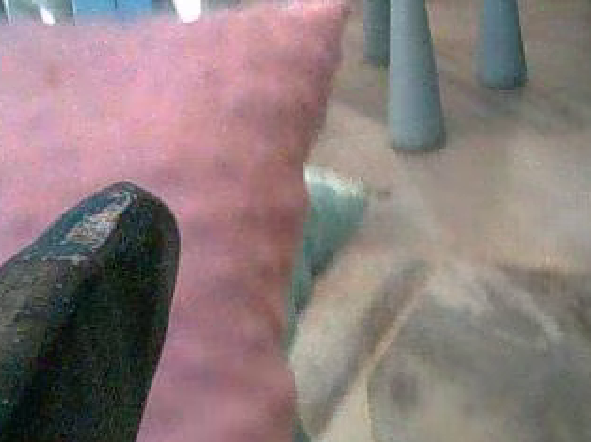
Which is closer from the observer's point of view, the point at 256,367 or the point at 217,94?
the point at 256,367

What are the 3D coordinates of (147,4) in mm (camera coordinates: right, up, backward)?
(-72, 107, -381)

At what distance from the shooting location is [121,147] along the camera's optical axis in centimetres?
24.9

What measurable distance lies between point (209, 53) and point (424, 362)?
1.934 ft

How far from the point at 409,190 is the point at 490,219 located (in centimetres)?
12.8

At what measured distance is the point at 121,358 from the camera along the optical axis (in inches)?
3.34

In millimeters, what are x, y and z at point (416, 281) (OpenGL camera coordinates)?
(146, -71, -910)

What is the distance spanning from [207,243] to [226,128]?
50 mm

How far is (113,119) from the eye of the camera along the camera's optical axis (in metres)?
0.26

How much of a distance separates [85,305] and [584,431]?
28.80 inches

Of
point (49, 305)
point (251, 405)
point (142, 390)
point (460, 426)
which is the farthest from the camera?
point (460, 426)

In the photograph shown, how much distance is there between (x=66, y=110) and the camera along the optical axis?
0.890 feet

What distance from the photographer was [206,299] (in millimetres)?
223

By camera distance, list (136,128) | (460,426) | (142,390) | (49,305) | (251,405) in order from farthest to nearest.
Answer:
(460,426), (136,128), (251,405), (142,390), (49,305)

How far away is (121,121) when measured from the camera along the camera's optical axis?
26.2cm

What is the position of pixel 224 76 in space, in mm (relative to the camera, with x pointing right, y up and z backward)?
(-26, 54, -287)

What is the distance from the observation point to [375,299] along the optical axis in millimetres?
900

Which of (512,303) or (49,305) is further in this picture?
(512,303)

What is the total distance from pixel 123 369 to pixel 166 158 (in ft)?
0.54

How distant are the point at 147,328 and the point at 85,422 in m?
0.02

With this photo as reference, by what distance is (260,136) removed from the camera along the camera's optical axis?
27.3cm

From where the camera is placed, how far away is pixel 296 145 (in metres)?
0.29

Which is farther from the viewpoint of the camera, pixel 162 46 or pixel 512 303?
pixel 512 303
